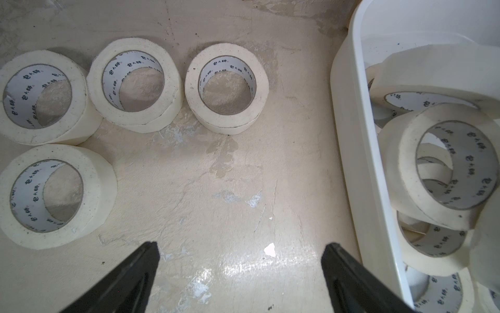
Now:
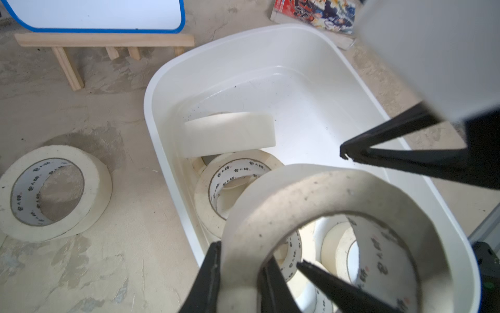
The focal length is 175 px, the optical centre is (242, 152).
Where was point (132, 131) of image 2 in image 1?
[287, 58]
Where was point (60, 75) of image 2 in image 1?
out of view
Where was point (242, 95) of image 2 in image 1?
hidden
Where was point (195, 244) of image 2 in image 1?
[384, 176]
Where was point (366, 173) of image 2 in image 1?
moved
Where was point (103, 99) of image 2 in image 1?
[266, 17]
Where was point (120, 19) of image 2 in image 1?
out of view
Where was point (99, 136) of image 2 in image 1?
[258, 53]
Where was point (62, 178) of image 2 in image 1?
[222, 81]
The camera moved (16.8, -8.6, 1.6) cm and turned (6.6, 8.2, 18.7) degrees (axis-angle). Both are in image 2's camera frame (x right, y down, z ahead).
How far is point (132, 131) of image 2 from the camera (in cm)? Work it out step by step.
In image 1: (287, 58)
Lens distortion: small, but non-square pixels can throw off triangulation
Depth ≈ 28.7 cm
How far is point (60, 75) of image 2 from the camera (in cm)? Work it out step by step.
In image 1: out of view, so can't triangulate
Depth ≈ 29.2 cm
